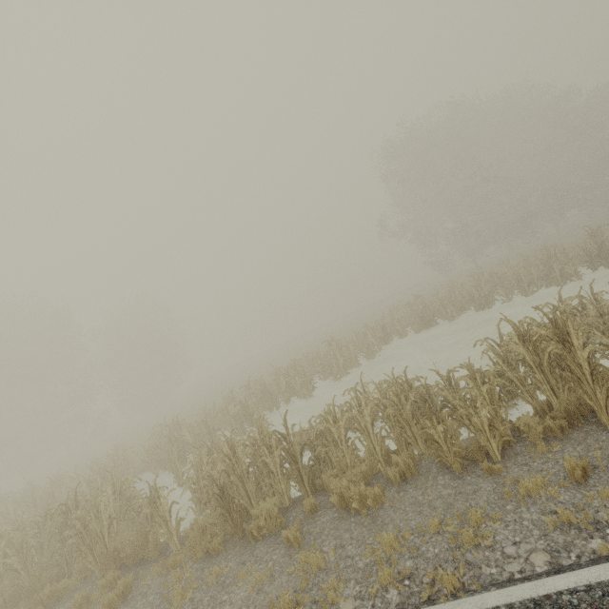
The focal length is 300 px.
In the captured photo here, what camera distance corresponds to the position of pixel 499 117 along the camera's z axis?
31609 millimetres

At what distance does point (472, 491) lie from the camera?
4.76m

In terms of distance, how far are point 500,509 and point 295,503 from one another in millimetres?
4023

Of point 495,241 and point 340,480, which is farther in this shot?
point 495,241

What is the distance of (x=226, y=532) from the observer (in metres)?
6.18

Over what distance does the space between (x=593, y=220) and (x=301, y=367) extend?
109 ft

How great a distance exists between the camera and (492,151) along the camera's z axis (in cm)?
3228

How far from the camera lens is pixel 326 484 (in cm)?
645

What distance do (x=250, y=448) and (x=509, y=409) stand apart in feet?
19.7

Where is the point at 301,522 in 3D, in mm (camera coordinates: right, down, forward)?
(-64, 4211, 5871)

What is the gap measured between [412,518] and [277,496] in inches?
129

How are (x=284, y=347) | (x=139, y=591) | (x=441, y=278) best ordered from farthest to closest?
(x=284, y=347), (x=441, y=278), (x=139, y=591)

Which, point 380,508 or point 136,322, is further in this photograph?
point 136,322

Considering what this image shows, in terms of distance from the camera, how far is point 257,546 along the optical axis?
18.9 feet

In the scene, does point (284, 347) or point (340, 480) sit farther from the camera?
point (284, 347)

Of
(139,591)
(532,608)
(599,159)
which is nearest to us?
(532,608)

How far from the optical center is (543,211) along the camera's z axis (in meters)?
30.9

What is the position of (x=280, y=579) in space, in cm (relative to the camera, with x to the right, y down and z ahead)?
(-38, 431, 478)

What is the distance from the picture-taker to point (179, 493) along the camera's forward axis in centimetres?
1142

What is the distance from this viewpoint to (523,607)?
2.92 metres

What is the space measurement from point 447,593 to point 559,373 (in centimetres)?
444
